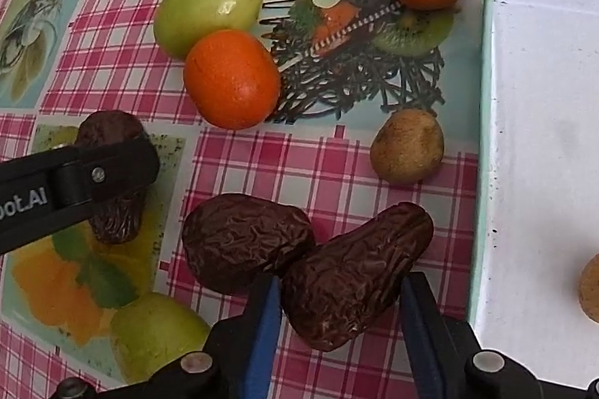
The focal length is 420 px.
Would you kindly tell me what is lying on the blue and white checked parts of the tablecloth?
The checked parts of the tablecloth are actually pink and white, and there are several fruits lying on them.
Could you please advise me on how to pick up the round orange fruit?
Please grip it gently around its middle with even pressure on both sides, so that it doesn't roll away or get bruised.
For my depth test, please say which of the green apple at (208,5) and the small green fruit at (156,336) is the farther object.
I'd go with the green apple.
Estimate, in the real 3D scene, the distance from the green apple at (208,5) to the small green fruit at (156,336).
It's about 0.125 m.
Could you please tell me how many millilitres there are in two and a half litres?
2,500 millilitres.
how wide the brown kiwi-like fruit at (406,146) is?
I'd put it at 0.025 m.
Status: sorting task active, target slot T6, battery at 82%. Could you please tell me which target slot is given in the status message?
Slot T6.
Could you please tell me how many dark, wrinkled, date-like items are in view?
There are three dark, wrinkled, date-like items in view.
